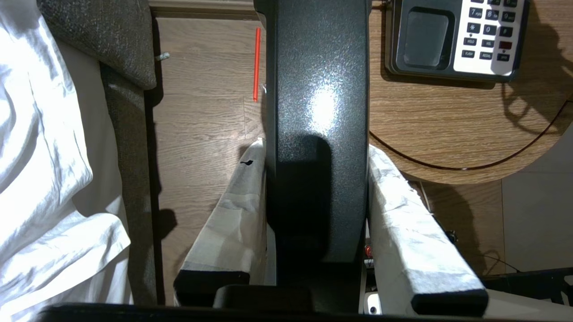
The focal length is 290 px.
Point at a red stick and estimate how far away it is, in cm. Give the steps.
Location: (257, 39)
Endpoints: (255, 101), (258, 28)
Apparent span = sqrt((258 - 255)^2 + (101 - 28)^2) = 73 px
Actual span ≈ 24.0 cm
Depth = focal length * actual span / apparent span = 290 * 24.0 / 73 = 95.3 cm
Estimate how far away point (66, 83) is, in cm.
31.9
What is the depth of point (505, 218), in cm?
107.1
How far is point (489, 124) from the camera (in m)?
0.372
